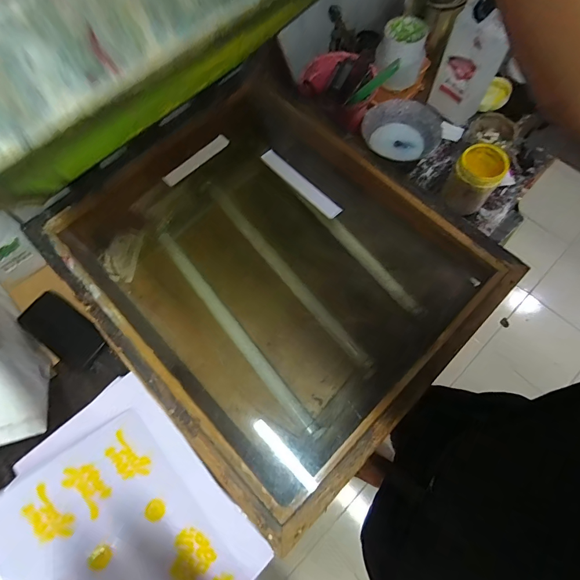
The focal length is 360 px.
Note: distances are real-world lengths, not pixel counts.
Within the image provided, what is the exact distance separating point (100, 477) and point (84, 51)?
0.538 meters

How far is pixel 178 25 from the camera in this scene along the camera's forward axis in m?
0.153

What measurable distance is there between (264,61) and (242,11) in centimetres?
58.9

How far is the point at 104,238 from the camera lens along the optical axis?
25.70 inches

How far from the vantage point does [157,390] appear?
0.477 meters

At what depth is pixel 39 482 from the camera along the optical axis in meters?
0.482

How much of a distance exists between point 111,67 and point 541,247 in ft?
6.108

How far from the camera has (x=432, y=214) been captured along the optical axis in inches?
21.90

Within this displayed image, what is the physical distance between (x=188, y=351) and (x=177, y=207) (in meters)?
0.271

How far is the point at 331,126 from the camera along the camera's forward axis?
59.8cm

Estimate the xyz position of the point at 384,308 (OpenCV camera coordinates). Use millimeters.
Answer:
(171, 34, 654)

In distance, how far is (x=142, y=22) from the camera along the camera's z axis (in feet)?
0.478

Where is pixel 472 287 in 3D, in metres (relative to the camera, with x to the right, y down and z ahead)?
(0.309, -0.003, 0.608)

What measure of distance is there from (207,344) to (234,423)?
0.459 ft

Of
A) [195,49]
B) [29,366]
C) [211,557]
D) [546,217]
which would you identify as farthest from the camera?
[546,217]

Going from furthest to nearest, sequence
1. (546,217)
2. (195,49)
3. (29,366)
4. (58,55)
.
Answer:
(546,217) → (29,366) → (195,49) → (58,55)

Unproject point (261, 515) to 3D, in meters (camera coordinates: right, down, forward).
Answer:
(-0.034, 0.266, 0.424)

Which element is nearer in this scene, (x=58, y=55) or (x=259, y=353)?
(x=58, y=55)

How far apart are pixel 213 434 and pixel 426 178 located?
63.3 centimetres

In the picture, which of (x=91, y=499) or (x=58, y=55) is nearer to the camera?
(x=58, y=55)

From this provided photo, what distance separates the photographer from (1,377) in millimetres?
511

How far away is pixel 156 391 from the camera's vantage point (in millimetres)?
476

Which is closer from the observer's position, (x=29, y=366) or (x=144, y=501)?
(x=144, y=501)
